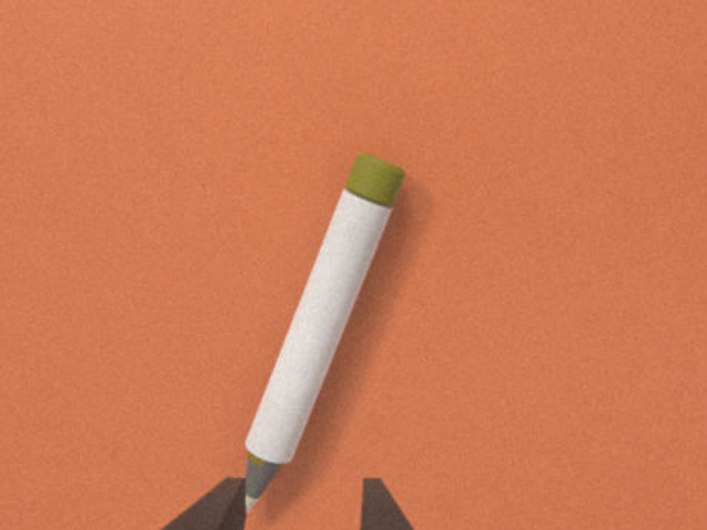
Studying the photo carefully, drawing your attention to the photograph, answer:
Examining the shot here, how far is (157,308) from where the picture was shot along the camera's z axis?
0.645ft

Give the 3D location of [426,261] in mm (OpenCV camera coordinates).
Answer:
(17, -1, 193)

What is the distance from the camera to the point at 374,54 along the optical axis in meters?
0.18

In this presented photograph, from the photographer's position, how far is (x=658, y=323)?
0.20 metres

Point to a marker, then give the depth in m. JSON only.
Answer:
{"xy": [320, 318], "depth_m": 0.185}

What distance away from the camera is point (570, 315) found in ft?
0.64

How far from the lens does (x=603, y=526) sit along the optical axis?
205 millimetres

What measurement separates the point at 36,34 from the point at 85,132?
0.02 meters

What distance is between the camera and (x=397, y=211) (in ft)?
0.63

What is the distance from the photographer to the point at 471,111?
0.612ft

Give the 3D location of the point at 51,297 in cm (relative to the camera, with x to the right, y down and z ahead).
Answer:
(-6.8, 0.7, 19.7)

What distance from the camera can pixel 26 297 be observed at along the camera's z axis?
0.20 metres
